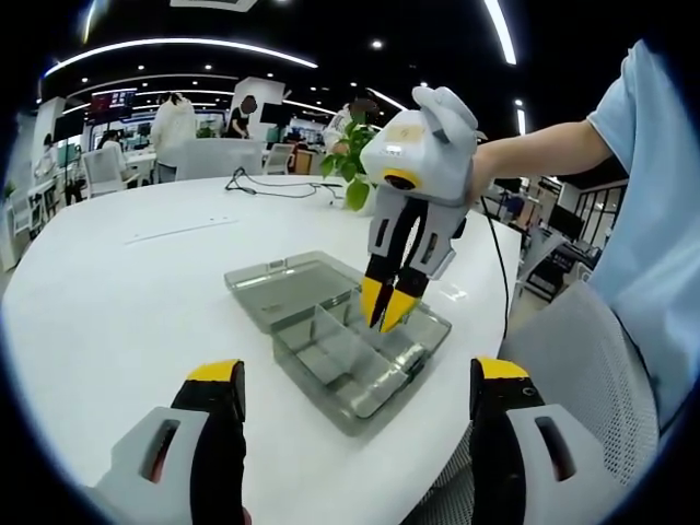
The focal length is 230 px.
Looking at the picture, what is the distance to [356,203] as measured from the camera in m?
0.68

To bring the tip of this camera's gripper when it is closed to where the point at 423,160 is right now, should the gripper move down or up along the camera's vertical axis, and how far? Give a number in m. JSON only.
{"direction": "up", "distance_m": 0.118}

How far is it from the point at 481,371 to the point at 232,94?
21.729 feet

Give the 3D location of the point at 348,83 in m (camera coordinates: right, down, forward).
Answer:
(-0.164, -4.049, 4.129)

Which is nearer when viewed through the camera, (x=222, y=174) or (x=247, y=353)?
(x=247, y=353)

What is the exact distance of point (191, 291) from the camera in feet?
0.84

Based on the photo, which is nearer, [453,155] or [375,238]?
[453,155]

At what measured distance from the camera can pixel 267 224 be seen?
50.9cm

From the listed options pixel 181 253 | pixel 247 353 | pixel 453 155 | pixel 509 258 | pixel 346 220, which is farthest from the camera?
pixel 509 258

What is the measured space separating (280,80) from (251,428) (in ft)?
20.68

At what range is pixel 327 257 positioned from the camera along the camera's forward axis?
0.36 m

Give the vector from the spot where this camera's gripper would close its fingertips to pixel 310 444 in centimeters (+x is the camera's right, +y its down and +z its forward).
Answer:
(-4.0, 8.7, 2.3)

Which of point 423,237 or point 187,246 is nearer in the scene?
point 423,237

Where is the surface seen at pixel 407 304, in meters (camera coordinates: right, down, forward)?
(0.043, 0.036, 0.186)

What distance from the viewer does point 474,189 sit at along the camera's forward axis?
17.8 cm

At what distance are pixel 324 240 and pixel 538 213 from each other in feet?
17.69

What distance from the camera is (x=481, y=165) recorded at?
18.4 cm

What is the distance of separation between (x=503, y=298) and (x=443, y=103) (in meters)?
0.46

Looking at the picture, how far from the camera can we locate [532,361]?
208 millimetres

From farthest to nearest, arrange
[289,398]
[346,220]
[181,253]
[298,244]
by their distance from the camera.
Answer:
1. [346,220]
2. [298,244]
3. [181,253]
4. [289,398]

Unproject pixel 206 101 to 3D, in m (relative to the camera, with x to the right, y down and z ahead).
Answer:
(-3.860, -4.136, 3.930)

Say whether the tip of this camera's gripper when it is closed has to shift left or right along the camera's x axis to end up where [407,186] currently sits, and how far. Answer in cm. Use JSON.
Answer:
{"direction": "right", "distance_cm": 3.2}

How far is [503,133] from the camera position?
12.362 ft

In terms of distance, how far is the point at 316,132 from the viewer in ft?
17.31

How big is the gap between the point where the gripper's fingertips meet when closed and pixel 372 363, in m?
0.08

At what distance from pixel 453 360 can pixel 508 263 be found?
0.58 meters
